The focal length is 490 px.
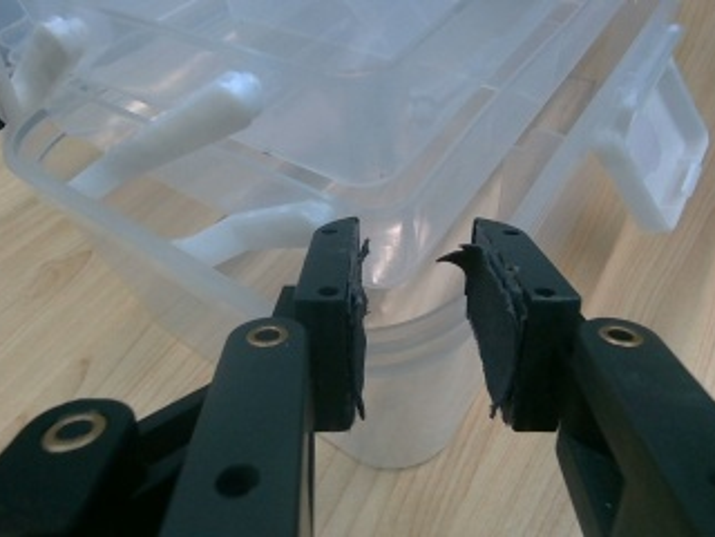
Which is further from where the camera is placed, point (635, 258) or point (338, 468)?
point (635, 258)

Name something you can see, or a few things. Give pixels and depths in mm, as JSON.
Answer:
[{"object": "latch", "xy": [651, 144], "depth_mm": 185}]

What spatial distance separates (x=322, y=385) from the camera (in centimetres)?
8.2

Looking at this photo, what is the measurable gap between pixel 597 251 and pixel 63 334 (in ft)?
0.90

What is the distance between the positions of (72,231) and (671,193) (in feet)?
1.05

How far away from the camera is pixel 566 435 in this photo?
0.07m

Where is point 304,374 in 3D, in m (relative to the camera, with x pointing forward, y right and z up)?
(0.067, -0.007, -0.014)

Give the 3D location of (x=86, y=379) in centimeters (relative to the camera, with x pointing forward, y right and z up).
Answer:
(23.1, -12.6, -5.2)

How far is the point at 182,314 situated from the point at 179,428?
156 mm

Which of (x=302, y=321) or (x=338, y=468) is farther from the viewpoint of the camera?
(x=338, y=468)

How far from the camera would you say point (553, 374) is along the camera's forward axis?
0.08 meters

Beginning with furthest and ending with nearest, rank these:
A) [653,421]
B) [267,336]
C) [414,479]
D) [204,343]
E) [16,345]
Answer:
[16,345]
[204,343]
[414,479]
[267,336]
[653,421]

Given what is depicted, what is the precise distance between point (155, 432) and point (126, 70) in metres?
0.22

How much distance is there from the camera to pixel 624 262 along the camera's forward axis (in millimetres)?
236

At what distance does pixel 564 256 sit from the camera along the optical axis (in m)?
0.24

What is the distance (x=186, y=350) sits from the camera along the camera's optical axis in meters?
0.23

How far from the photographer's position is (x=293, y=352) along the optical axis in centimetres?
7.1

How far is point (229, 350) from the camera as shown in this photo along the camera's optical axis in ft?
0.24
